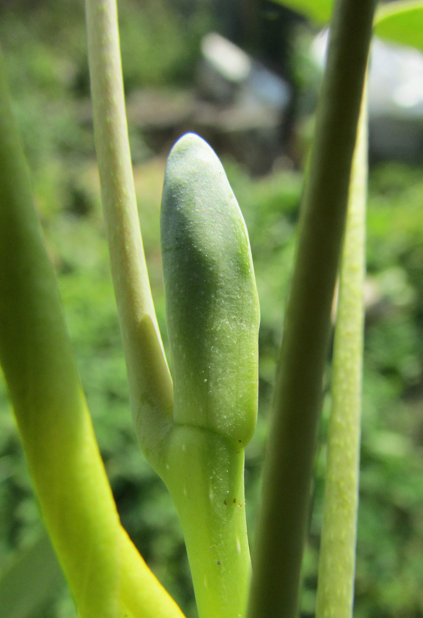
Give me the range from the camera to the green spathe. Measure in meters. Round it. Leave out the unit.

0.11

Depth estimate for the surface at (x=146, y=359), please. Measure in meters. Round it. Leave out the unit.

0.12

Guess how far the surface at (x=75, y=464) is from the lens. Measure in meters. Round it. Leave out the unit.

0.11

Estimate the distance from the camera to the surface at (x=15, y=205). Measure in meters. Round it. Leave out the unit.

0.11

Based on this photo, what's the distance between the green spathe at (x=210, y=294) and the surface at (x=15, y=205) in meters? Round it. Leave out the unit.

0.03

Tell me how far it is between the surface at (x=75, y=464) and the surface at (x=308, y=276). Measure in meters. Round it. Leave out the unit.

0.04

